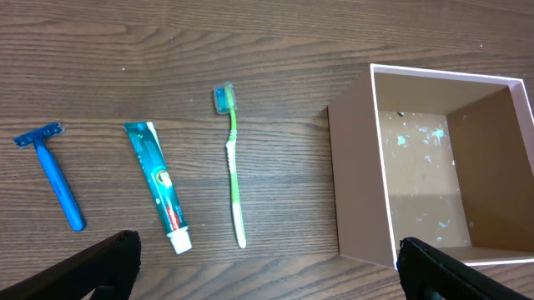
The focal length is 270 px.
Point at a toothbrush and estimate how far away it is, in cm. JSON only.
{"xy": [223, 91], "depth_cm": 31.6}
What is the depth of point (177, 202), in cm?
27.3
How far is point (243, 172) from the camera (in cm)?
31.1
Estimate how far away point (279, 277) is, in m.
0.289
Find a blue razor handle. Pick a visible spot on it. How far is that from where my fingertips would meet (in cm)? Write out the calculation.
Where the fingertips would meet: at (265, 246), depth ≈ 9.5 cm
Blue razor handle: at (58, 182), depth ≈ 25.6 cm
Ahead = object depth − fingertip depth = 25.6 − 9.5 = 16.1 cm
Right of the fingertips ≈ -19.9 cm
Down from the fingertips ≈ -0.3 cm
Distance = √(ahead² + right² + down²) = √(16.1² + (-19.9)² + (-0.3)²) = 25.6 cm
